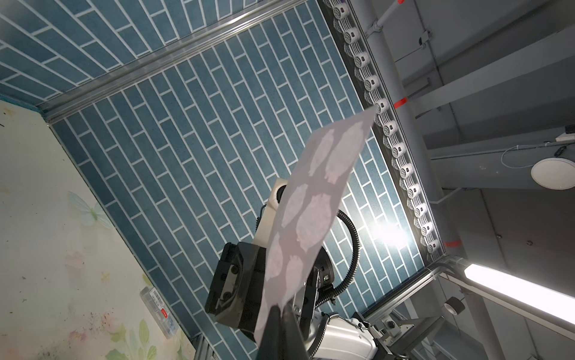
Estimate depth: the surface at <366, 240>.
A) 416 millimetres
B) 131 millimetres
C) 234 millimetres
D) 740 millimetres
D
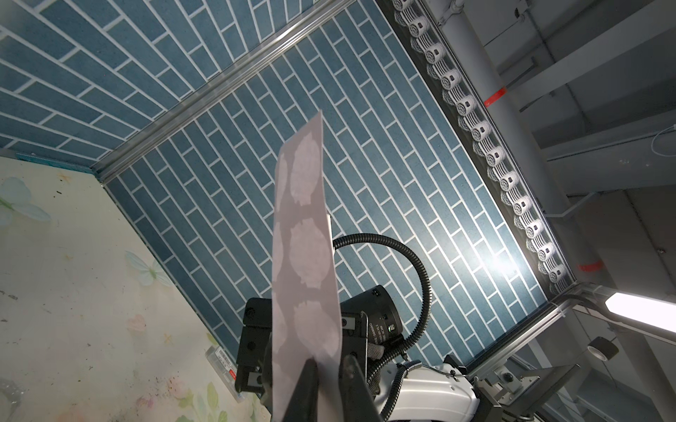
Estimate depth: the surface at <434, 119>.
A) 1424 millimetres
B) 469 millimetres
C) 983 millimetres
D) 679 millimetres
D
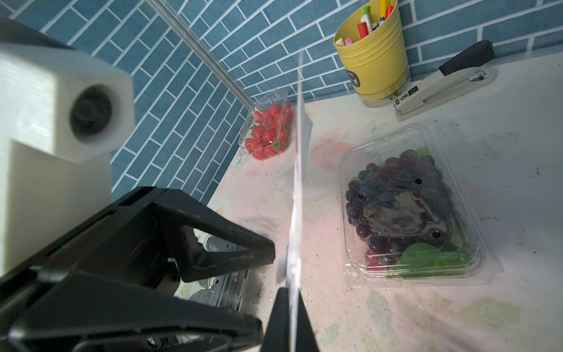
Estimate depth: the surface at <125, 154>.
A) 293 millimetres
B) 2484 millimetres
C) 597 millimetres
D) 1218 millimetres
C
